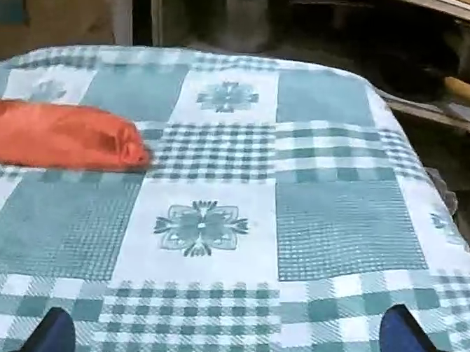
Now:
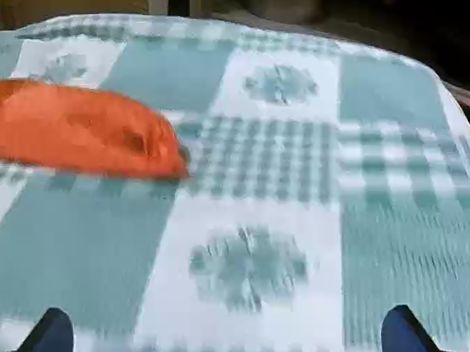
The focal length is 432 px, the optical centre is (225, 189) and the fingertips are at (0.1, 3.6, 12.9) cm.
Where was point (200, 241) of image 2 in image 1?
[162, 211]
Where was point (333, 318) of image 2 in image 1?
[270, 259]
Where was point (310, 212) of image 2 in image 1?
[251, 187]
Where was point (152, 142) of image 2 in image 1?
[122, 142]
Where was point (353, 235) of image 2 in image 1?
[285, 202]
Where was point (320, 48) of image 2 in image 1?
[261, 66]
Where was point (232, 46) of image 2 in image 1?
[187, 68]
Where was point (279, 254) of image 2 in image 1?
[226, 218]
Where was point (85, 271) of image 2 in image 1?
[71, 238]
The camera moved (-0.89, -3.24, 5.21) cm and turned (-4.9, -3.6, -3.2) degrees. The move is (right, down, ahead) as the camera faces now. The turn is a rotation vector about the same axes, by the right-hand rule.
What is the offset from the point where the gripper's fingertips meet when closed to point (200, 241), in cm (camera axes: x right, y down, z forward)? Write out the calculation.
Match in image 1: (162, 211)
Lens distortion: small
With the camera's turn undone = (162, 211) rotated by (4.9, 3.6, 3.2) degrees = (189, 171)
Parallax in y = 171 - 241 = -70 px
Pixels from centre = 171 - 189 = -18 px
Depth = (focal length * move down - pixels from centre * move ahead) / parallax = (432 * (-3.24) - (-18) * 5.21) / (-70) = (-1399.68 - (-93.78)) / (-70) = -1305.9 / (-70) = 18.7 cm
Right of the camera = (x - centre x) * depth / focal length = (200 - 225) * 18.7 / 432 = -1.1 cm
Down from the camera = (y - centre y) * depth / focal length = (241 - 189) * 18.7 / 432 = 2.3 cm
From the fingertips = (right, down, depth) - fingertips = (-1.1, 2.3, 18.7) - (0.1, 3.6, 12.9) = (-1.2, -1.3, 5.8) cm
If I closed now, would that point be between the fingertips? no
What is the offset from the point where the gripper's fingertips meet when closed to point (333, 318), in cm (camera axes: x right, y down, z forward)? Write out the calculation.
Match in image 1: (270, 259)
Lens distortion: small
With the camera's turn undone = (270, 259) rotated by (4.9, 3.6, 3.2) degrees = (294, 225)
Parallax in y = 225 - 318 = -93 px
Pixels from centre = 225 - 189 = 36 px
Depth = (focal length * move down - pixels from centre * move ahead) / parallax = (432 * (-3.24) - 36 * 5.21) / (-93) = (-1399.68 - 187.56) / (-93) = -1587.24 / (-93) = 17.1 cm
Right of the camera ~ 4.5 cm
Down from the camera ~ 5.4 cm
From the fingertips = (right, down, depth) - fingertips = (4.5, 5.4, 17.1) - (0.1, 3.6, 12.9) = (4.4, 1.8, 4.2) cm
If I closed now, would that point be between the fingertips? no
